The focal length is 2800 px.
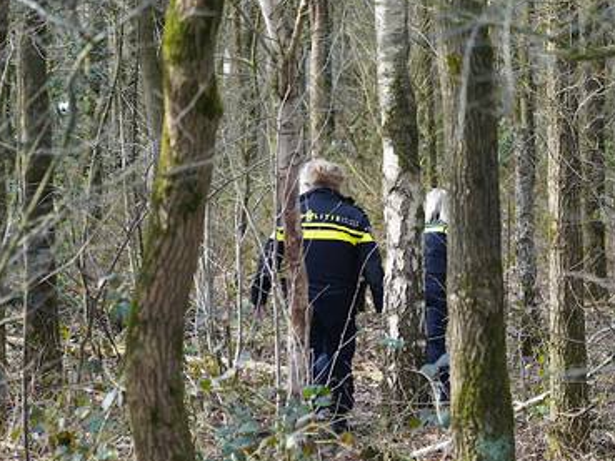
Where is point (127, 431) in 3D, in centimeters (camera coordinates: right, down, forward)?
(-92, 103, 1434)

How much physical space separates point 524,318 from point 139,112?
6.27m

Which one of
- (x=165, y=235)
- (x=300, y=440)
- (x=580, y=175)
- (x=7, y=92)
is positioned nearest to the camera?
(x=165, y=235)

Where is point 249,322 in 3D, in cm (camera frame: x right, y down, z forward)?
(-58, 91, 2769)

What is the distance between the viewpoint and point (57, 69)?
70.8ft

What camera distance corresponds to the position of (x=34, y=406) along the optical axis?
15771 millimetres

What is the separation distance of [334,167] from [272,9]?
15.2 ft

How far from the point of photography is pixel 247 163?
23.9m

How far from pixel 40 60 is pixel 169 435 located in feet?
32.4

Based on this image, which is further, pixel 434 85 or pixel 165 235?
pixel 434 85

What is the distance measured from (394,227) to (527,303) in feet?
26.3

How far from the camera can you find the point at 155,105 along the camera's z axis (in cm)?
2190

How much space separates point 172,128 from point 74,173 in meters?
15.3

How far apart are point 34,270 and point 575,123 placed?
532cm

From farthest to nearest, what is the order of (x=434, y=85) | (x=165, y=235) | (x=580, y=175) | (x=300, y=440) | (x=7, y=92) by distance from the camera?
(x=434, y=85) → (x=7, y=92) → (x=580, y=175) → (x=300, y=440) → (x=165, y=235)

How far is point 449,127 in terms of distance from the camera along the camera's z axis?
11.3m

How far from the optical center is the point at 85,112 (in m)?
29.5

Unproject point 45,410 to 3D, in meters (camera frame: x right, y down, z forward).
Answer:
(-1.37, 0.94, 14.70)

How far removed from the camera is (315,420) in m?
16.8

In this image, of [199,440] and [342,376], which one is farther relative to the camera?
[342,376]

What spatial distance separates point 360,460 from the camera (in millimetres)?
13747

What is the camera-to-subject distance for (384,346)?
61.1ft

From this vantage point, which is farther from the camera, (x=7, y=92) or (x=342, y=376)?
(x=7, y=92)
